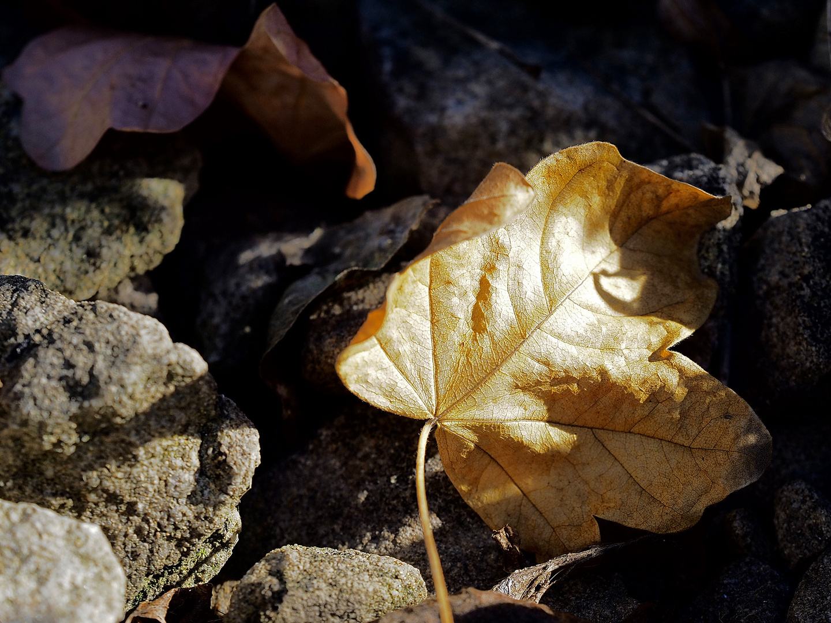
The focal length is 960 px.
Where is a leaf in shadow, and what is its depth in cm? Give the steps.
Location: (341, 262)
Opposite edges: (260, 364), (426, 195)
Size in pixels = sqrt((426 - 260)**2 + (364 - 195)**2) = 237 px
Actual size ~ 4.2 cm
Depth = focal length * actual size / size in pixels = 960 * 4.2 / 237 = 17.0 cm
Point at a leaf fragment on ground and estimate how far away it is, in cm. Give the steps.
Location: (566, 359)
Opposite edges: (487, 183), (643, 528)
Size in pixels = sqrt((643 - 487)**2 + (528 - 183)**2) = 379 px
Actual size ~ 5.6 cm
Depth = focal length * actual size / size in pixels = 960 * 5.6 / 379 = 14.2 cm
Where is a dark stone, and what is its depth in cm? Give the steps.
Location: (365, 502)
Opposite edges: (258, 481), (489, 529)
Size in pixels = sqrt((489 - 258)**2 + (529 - 481)**2) = 236 px
Actual size ~ 3.8 cm
Depth = focal length * actual size / size in pixels = 960 * 3.8 / 236 = 15.5 cm
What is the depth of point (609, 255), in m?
0.149
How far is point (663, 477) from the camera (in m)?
0.140
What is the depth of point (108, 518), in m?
0.133
